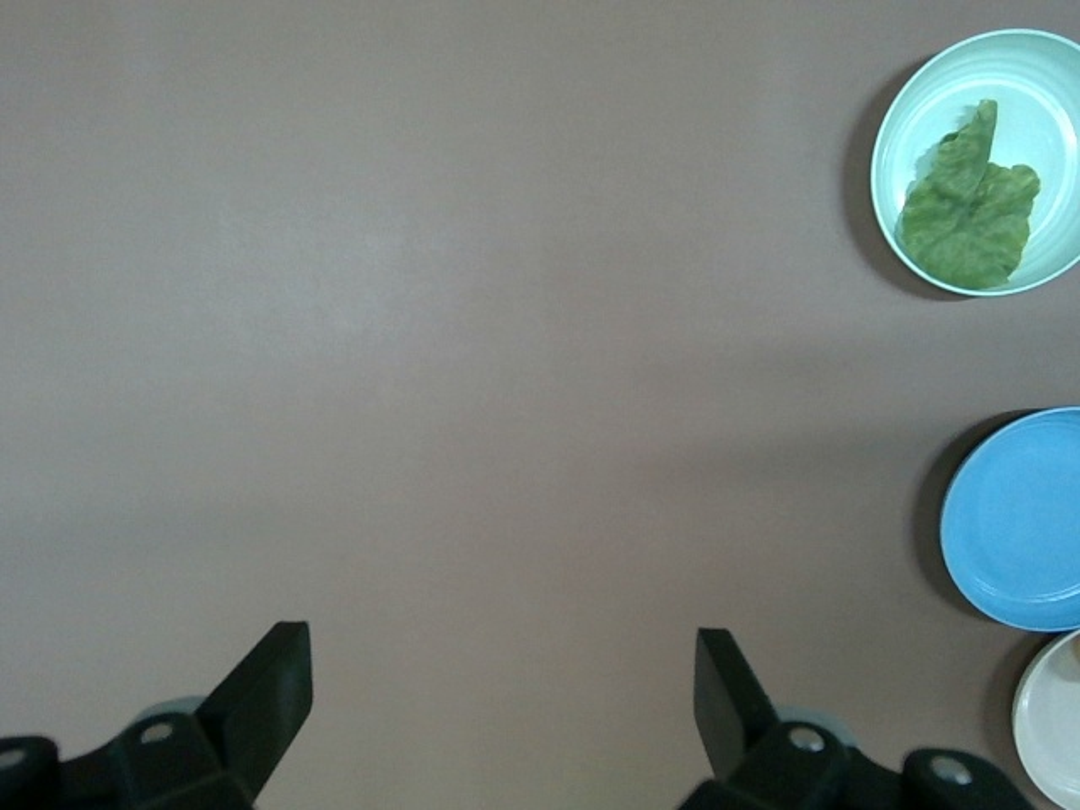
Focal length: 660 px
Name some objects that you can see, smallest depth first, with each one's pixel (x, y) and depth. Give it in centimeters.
white bowl: [1033, 76]; 50.8 cm
green lettuce leaf: [966, 223]; 52.8 cm
blue plate: [1011, 510]; 55.0 cm

